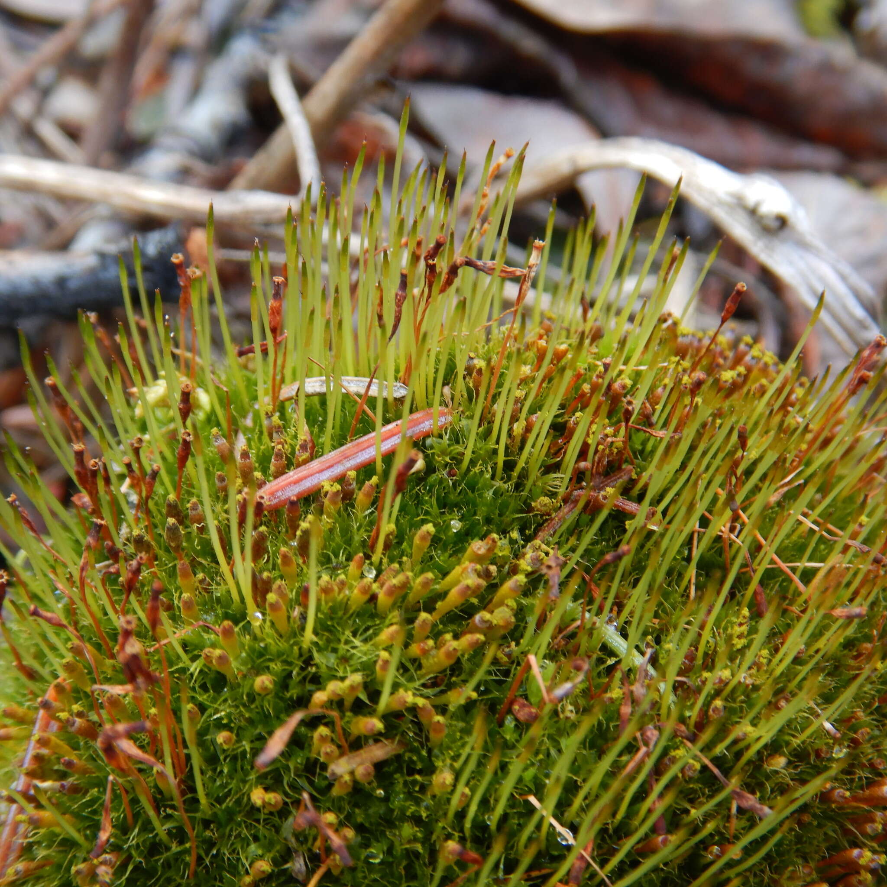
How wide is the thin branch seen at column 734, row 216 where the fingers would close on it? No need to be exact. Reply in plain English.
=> The thin branch seen at column 734, row 216: about 7 millimeters.
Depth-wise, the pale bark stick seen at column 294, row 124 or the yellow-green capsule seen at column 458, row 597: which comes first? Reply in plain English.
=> The nearer one is the yellow-green capsule.
